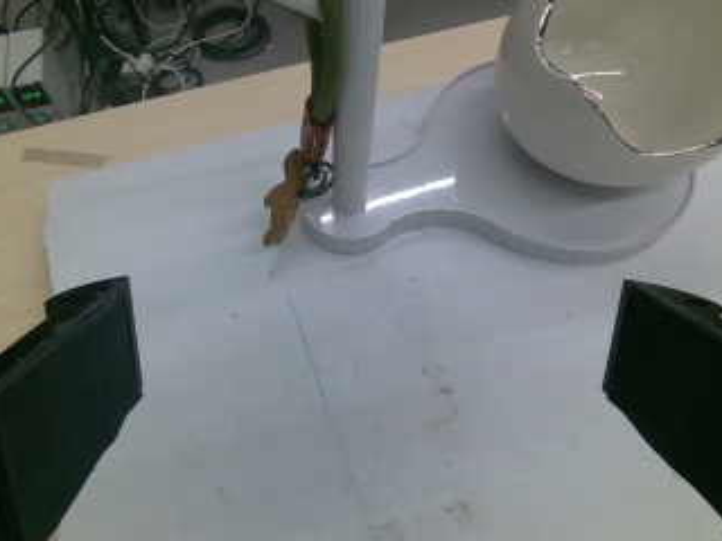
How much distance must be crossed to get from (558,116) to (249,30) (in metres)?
1.340

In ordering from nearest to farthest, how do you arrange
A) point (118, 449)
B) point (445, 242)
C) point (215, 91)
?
point (118, 449) → point (445, 242) → point (215, 91)

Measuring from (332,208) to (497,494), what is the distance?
175 mm

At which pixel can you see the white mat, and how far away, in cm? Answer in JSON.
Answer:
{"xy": [183, 339], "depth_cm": 26.3}

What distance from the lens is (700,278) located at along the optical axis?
300 mm

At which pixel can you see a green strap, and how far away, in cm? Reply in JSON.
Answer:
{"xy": [328, 68], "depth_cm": 20.0}

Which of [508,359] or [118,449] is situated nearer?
[118,449]

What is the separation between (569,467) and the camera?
24.4 cm

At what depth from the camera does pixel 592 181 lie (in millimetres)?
286

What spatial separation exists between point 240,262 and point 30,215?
0.163 metres

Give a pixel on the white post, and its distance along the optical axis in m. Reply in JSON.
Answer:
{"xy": [355, 107], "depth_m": 0.223}

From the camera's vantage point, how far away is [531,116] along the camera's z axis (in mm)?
271

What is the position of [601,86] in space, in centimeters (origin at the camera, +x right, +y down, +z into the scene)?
(15.4, -11.9, 32.7)

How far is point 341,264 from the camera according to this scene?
291 mm

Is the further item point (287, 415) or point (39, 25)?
point (39, 25)

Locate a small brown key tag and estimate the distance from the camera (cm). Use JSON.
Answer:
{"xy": [285, 204], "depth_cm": 27.9}

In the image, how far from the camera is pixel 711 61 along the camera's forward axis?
29.1 centimetres

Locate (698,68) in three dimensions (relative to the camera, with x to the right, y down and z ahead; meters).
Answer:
(0.194, -0.117, 0.297)

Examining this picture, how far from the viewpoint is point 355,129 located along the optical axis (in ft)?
0.773

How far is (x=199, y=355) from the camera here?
25.9 centimetres

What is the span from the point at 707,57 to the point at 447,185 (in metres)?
0.160
